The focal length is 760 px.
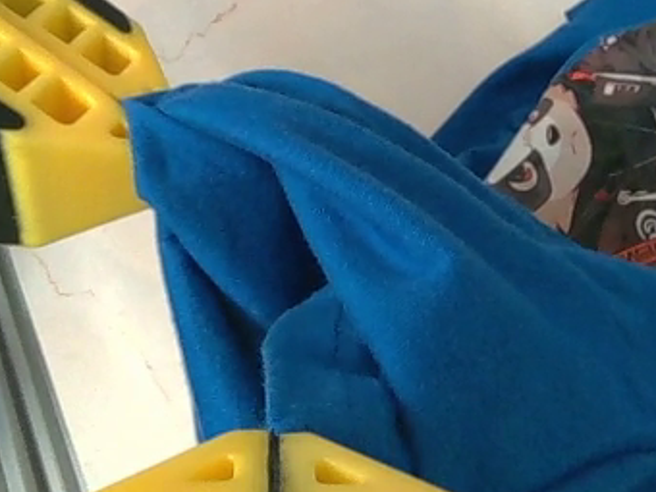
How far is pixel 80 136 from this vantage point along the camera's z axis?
153 mm

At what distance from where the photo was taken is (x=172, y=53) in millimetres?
481

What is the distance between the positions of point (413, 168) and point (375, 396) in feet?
0.141

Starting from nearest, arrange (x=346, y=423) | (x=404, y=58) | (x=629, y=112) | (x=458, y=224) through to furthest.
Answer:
(x=346, y=423)
(x=458, y=224)
(x=629, y=112)
(x=404, y=58)

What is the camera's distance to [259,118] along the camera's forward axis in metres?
0.132

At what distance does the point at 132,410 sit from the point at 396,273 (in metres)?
0.275

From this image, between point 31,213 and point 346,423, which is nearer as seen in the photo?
point 346,423

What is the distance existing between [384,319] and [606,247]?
171mm

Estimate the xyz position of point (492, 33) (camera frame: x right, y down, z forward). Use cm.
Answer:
(8.3, -10.8, 38.5)

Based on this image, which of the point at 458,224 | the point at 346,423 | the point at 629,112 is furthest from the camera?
the point at 629,112

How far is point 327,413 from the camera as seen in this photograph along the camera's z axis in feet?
0.376

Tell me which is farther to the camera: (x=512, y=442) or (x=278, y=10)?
(x=278, y=10)

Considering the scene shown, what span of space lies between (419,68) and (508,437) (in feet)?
0.963

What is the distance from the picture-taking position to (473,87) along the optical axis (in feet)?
1.231

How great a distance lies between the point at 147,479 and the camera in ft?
0.254

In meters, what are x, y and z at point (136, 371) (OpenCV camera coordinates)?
(-0.096, 0.063, 0.377)

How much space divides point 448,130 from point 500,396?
236 millimetres

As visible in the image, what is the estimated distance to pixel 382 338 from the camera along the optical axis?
12.2cm

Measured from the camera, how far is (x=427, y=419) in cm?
12.1

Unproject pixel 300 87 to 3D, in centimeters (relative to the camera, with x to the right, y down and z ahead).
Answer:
(-0.6, -3.3, 15.9)

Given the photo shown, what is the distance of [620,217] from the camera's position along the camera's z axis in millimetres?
272

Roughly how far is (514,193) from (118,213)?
0.158 m

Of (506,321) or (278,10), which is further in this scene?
(278,10)
